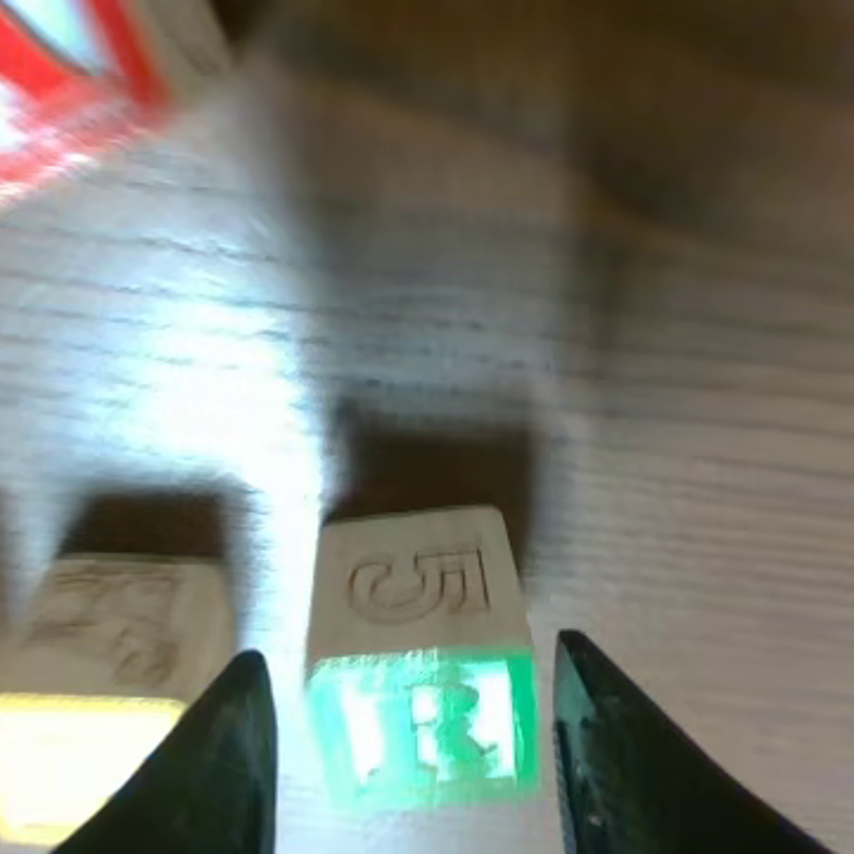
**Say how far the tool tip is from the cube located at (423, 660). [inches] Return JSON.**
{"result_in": 0.3}

